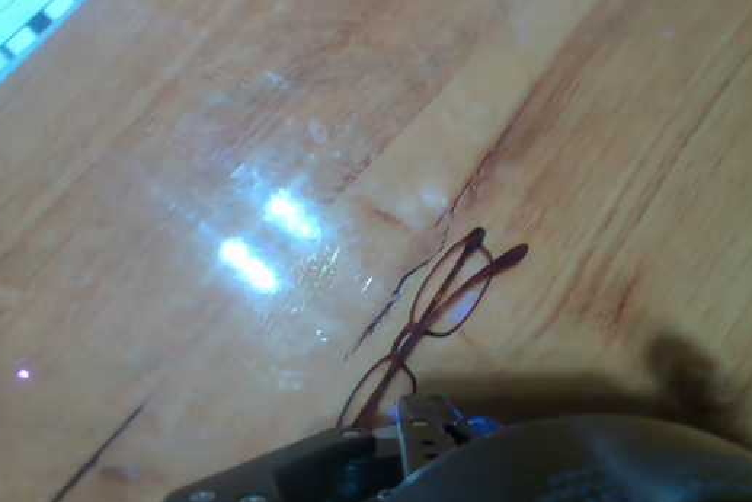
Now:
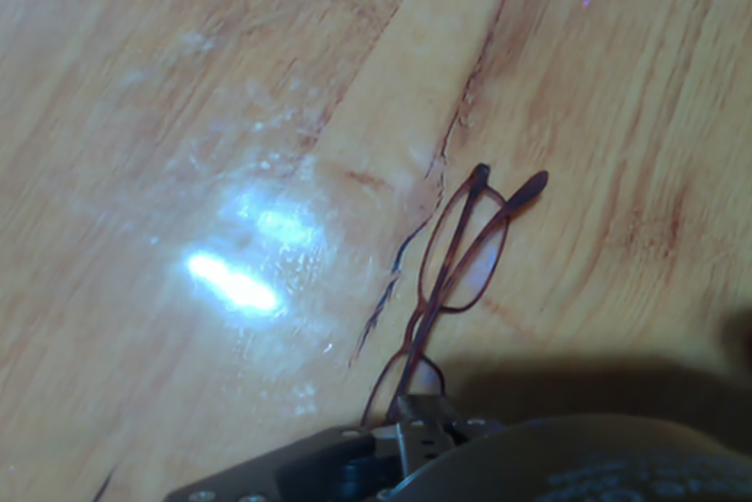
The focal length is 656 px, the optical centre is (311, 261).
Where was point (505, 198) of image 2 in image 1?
[493, 257]
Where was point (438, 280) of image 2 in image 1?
[427, 309]
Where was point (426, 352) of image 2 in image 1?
[407, 362]
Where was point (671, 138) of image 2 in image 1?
[633, 238]
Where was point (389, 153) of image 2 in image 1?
[410, 201]
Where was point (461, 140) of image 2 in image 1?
[469, 204]
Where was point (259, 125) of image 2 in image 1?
[312, 157]
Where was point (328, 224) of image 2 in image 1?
[350, 247]
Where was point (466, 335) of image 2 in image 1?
[441, 355]
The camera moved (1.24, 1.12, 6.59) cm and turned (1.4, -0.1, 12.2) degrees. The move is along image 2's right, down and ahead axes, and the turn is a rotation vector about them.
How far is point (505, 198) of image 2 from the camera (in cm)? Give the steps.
Same point in image 1: (493, 257)
Lens distortion: small
With the camera's turn undone = (493, 257) rotated by (-1.4, 0.1, -12.2) degrees = (491, 234)
Parallax in y = 234 - 198 = 36 px
Pixels from centre = 234 - 261 = -27 px
Depth = (focal length · move down - pixels from centre · move ahead) / parallax = (656 · 1.12 - (-27) · 6.59) / 36 = (734.72 - (-177.93)) / 36 = 912.65 / 36 = 25.4 cm
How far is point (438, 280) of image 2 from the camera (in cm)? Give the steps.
Same point in image 1: (427, 309)
Lens distortion: small
With the camera's turn undone = (427, 309) rotated by (-1.4, 0.1, -12.2) degrees = (438, 299)
Parallax in y = 299 - 280 = 19 px
Pixels from centre = 299 - 261 = 38 px
Depth = (focal length · move down - pixels from centre · move ahead) / parallax = (656 · 1.12 - 38 · 6.59) / 19 = (734.72 - 250.42) / 19 = 484.3 / 19 = 25.5 cm
